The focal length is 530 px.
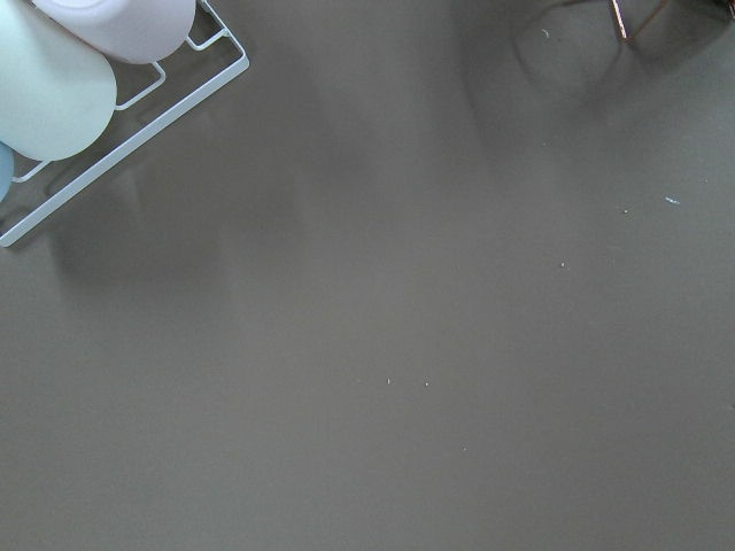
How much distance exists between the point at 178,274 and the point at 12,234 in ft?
0.400

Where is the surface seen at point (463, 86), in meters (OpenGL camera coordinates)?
(0.072, 0.145, -0.402)

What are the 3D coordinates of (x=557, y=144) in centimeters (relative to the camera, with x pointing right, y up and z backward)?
(14.1, 10.0, -39.7)

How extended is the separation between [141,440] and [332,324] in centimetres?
15.6

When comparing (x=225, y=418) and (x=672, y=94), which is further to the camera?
(x=672, y=94)

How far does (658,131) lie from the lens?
0.398 meters

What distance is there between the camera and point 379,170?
0.395 metres

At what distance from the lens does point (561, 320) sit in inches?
15.08

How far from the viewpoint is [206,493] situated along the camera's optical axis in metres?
0.370

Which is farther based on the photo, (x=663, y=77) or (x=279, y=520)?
(x=663, y=77)

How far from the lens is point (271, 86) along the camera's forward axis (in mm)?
402

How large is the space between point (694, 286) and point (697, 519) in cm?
16.3

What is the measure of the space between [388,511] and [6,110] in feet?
1.084

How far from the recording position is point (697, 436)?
0.374 meters

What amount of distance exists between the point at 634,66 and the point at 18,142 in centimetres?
41.8

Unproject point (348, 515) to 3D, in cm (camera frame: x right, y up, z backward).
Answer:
(-1.3, -16.4, -36.8)

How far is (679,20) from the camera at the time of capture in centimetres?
40.8

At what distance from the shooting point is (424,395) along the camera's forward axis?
377mm

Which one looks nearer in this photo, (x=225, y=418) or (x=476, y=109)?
(x=225, y=418)

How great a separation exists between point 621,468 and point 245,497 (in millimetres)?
263

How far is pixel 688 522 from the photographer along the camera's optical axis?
36.8 centimetres
